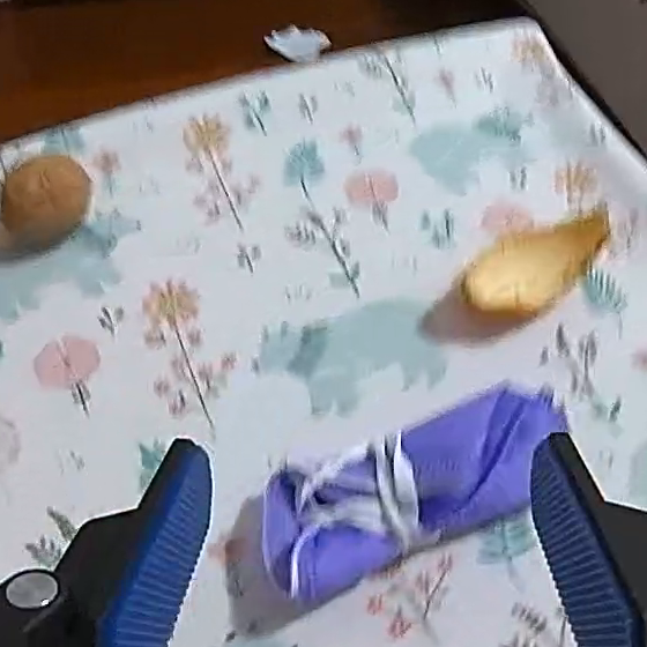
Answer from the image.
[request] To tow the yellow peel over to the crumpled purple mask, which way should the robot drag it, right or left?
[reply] left
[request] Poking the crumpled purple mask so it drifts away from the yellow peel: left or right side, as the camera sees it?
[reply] right
